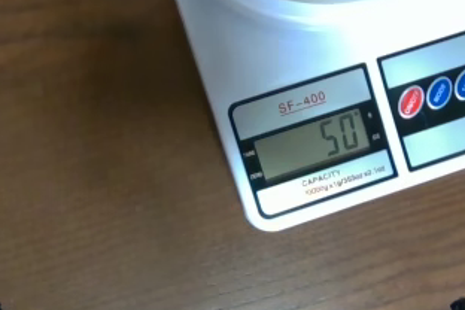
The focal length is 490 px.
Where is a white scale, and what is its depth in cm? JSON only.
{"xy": [374, 94], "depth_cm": 22.4}
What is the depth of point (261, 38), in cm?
22.0
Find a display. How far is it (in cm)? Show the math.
Pixel: (328, 139)
Edge pixels: (259, 162), (364, 128)
Size in pixels = sqrt((364 - 259)**2 + (162 - 128)**2) = 110 px
Physical size ~ 5.1 cm
Depth = focal length * physical size / size in pixels = 490 * 5.1 / 110 = 22.7 cm
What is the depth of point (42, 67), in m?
0.238
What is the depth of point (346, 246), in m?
0.238
